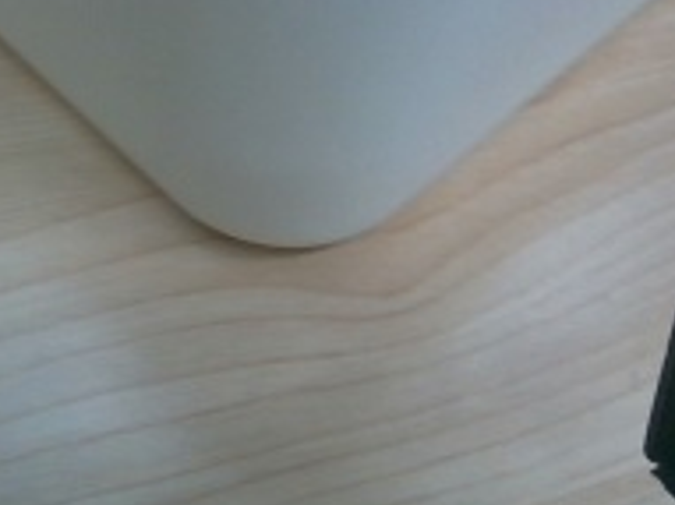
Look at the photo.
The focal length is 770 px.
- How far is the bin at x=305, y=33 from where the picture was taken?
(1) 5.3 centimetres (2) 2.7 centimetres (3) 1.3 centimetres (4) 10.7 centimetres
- 4
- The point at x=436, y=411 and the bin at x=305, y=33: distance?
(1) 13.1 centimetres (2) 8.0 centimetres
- 2
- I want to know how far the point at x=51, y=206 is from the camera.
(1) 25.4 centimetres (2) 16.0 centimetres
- 2
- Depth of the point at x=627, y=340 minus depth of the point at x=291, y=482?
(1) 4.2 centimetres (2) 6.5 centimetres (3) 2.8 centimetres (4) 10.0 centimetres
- 3
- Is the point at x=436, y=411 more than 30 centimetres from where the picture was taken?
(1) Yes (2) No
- 2
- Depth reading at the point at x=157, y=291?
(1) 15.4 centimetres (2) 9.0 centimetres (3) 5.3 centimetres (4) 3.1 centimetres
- 1
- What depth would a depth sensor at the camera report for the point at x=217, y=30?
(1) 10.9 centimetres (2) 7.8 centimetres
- 1
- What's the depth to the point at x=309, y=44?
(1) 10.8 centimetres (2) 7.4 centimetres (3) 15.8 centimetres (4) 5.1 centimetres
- 1
